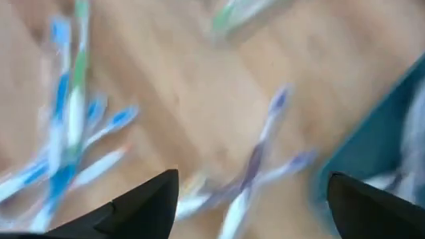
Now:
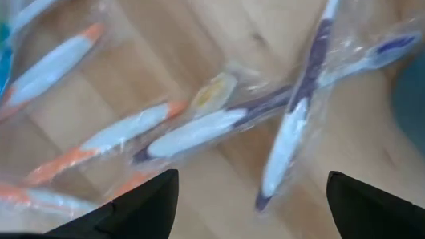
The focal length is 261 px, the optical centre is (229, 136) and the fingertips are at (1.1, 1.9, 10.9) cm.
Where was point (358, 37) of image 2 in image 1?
[281, 152]
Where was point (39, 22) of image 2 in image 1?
[95, 144]
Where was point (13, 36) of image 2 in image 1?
[82, 151]
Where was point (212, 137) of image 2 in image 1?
[191, 211]
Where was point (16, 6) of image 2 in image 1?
[87, 136]
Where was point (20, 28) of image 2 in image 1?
[86, 147]
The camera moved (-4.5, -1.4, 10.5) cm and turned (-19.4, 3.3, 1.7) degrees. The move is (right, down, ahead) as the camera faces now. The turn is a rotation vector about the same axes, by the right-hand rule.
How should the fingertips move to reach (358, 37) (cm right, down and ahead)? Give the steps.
Match in image 1: (281, 152)
Lens distortion: small
Without the rotation = (281, 152) rotated by (19.4, -3.3, -1.7) degrees = (266, 61)
Parallax in x = 266 - 358 = -92 px
Pixels from centre = 266 - 229 = 37 px
Depth = (focal length * move right - pixels from centre * move ahead) / parallax = (261 * (-4.5) - 37 * 10.5) / (-92) = (-1174.5 - 388.5) / (-92) = -1563 / (-92) = 17.0 cm
Right of the camera = (x - centre x) * depth / focal length = (358 - 229) * 17.0 / 261 = 8.4 cm
Down from the camera = (y - centre y) * depth / focal length = (37 - 136) * 17.0 / 261 = -6.4 cm
Offset = (right, down, depth) - fingertips = (8.4, -6.4, 17.0) - (1.1, 1.9, 10.9) = (7.3, -8.3, 6.1) cm
Is that point where the fingertips would close? no
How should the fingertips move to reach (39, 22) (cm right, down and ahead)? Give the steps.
Match in image 1: (95, 144)
Lens distortion: small
Without the rotation = (95, 144) rotated by (19.4, -3.3, -1.7) degrees = (67, 56)
Parallax in y = 56 - 22 = 34 px
Pixels from centre = 56 - 136 = -80 px
Depth = (focal length * move down - pixels from centre * move ahead) / parallax = (261 * (-1.4) - (-80) * 10.5) / 34 = (-365.4 - (-840)) / 34 = 474.6 / 34 = 14.0 cm
Right of the camera = (x - centre x) * depth / focal length = (39 - 229) * 14.0 / 261 = -10.2 cm
Down from the camera = (y - centre y) * depth / focal length = (22 - 136) * 14.0 / 261 = -6.1 cm
Offset = (right, down, depth) - fingertips = (-10.2, -6.1, 14.0) - (1.1, 1.9, 10.9) = (-11.3, -8.0, 3.1) cm
Is that point where the fingertips would close? no
